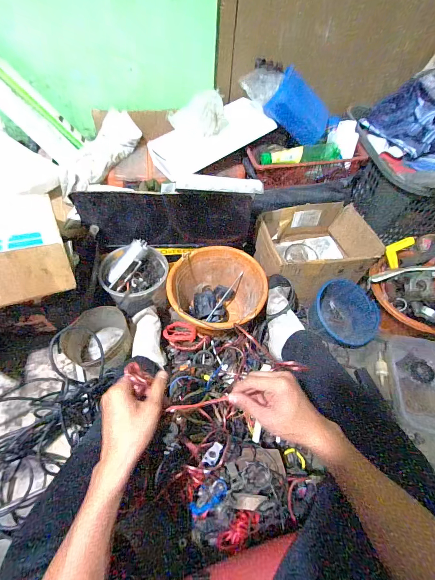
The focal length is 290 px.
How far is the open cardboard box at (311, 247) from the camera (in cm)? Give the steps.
Opposite edges: (254, 252), (384, 252)
Actual size ≈ 39.0 cm
Apparent size = 384 - 254 = 130 px
Depth = focal length · actual size / apparent size = 290 · 39.0 / 130 = 87.0 cm
